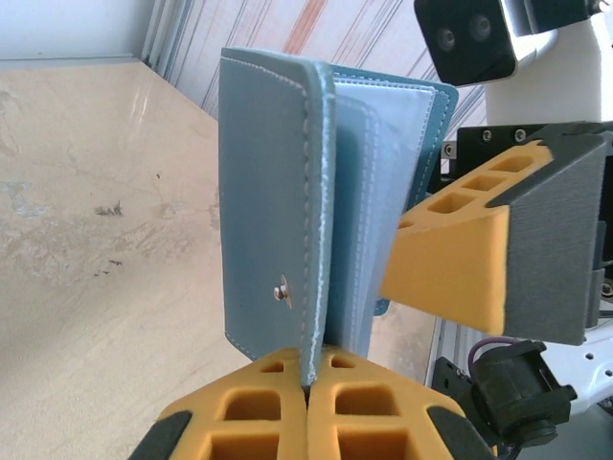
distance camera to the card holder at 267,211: 92 millimetres.
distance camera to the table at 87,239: 387 millimetres.
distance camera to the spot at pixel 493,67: 140 millimetres.
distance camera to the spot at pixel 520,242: 93 millimetres.
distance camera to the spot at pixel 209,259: 452 millimetres.
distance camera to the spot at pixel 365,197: 71 millimetres.
